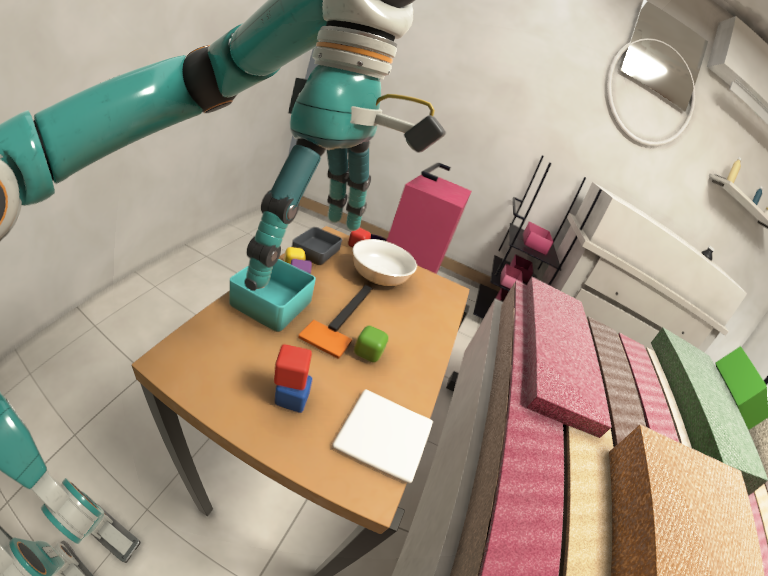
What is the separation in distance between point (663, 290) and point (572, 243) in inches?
22.46

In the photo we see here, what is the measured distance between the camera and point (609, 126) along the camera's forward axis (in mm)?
1624

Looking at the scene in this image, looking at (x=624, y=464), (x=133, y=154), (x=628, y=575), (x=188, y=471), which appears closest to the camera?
(x=628, y=575)

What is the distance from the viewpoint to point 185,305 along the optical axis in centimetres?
148.3

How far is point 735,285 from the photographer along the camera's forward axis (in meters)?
1.19

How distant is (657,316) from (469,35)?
1.96 m

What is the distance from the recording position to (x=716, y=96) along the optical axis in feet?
3.93

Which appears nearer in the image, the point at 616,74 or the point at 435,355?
the point at 435,355

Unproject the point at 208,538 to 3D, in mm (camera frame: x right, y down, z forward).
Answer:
(-523, 747, 742)

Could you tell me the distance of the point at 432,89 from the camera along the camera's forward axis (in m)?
1.91

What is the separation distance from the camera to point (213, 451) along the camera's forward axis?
987 millimetres

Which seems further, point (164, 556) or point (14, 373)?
point (14, 373)

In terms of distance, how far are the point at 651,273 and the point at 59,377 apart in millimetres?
2747

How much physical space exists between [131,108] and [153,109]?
0.092 feet

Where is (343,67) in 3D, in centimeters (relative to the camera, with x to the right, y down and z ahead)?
(-2.7, -15.0, 20.0)

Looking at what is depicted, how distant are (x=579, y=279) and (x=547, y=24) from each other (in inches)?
60.29

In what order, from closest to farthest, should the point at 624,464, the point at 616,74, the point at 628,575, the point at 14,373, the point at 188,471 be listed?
1. the point at 628,575
2. the point at 624,464
3. the point at 188,471
4. the point at 14,373
5. the point at 616,74

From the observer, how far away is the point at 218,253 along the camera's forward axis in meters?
1.90

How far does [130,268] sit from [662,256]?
2764mm

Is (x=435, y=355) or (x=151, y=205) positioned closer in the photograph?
(x=435, y=355)

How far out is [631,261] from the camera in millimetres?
1414

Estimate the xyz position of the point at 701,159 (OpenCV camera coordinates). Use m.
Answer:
(2.044, -0.827, 1.434)

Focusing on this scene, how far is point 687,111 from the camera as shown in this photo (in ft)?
4.42
